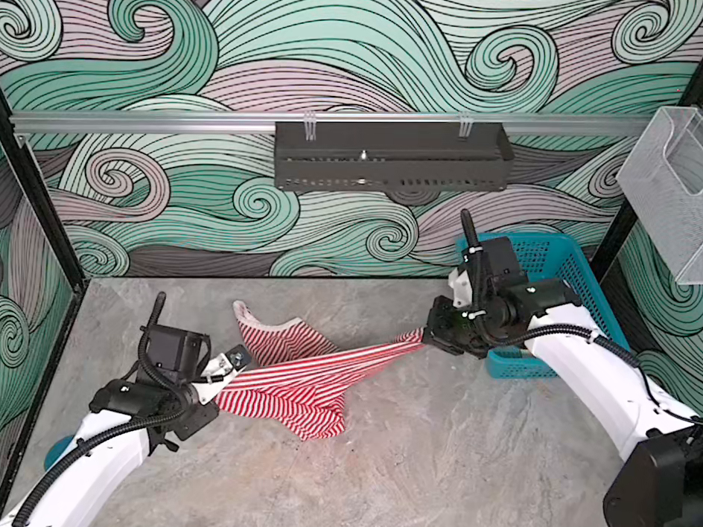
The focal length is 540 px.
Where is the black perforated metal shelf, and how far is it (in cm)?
(465, 154), 97.0 cm
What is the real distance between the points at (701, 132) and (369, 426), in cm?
74.2
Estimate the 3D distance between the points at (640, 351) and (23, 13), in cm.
127.3
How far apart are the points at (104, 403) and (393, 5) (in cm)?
72.1
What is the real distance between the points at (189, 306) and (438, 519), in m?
0.669
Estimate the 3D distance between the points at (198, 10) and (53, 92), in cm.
30.5
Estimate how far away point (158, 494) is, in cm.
91.3
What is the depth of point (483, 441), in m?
0.975
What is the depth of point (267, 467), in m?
0.954
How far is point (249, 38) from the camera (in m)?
0.877
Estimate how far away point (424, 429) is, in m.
0.997
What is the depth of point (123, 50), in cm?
87.4
